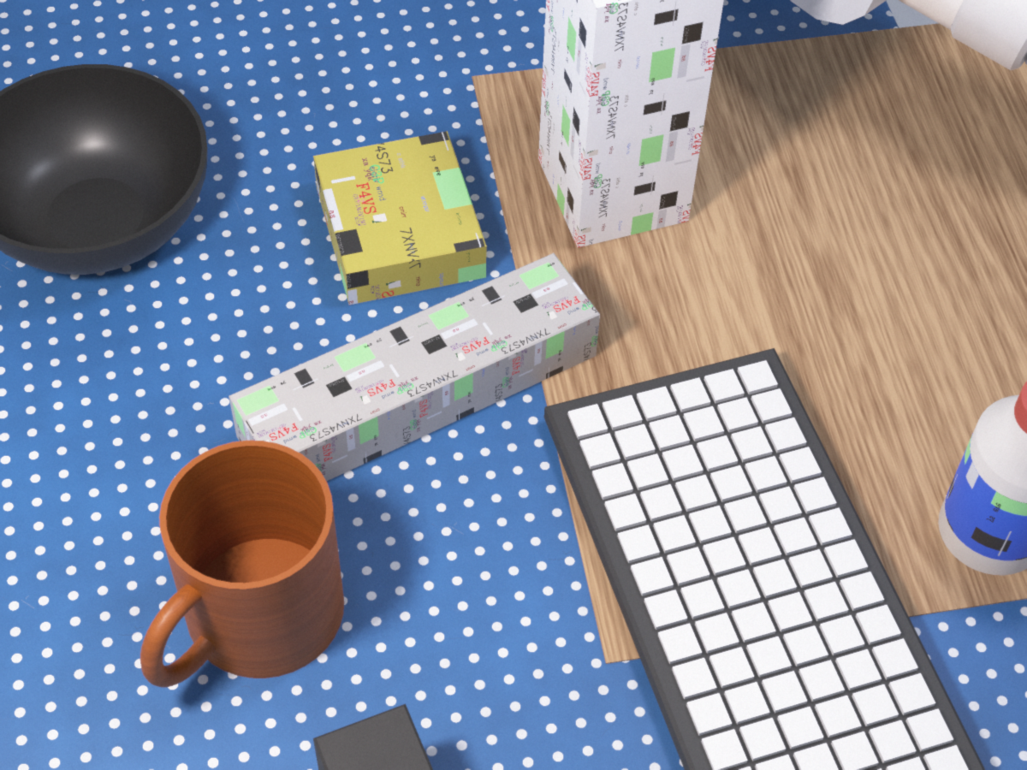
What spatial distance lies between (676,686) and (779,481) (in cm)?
12.6

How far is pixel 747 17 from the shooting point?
111.0 centimetres

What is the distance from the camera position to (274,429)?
34.57 inches

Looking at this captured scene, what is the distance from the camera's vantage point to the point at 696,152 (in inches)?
37.90

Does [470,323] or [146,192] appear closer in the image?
[470,323]

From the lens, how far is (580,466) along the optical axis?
0.899 meters

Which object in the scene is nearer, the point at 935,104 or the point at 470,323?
the point at 470,323

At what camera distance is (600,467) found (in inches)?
35.40

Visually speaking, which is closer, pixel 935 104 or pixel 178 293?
pixel 178 293

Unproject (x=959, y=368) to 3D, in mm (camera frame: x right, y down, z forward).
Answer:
(242, -9, 957)

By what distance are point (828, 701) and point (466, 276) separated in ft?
1.025

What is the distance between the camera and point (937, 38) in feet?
3.614

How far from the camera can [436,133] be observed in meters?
1.008

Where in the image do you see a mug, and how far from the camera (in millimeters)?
[247,539], 881 millimeters

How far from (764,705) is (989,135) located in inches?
16.29

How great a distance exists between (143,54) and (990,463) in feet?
1.868

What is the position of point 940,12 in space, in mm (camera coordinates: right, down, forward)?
(230, -200, 950)

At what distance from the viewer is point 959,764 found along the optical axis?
2.652 feet
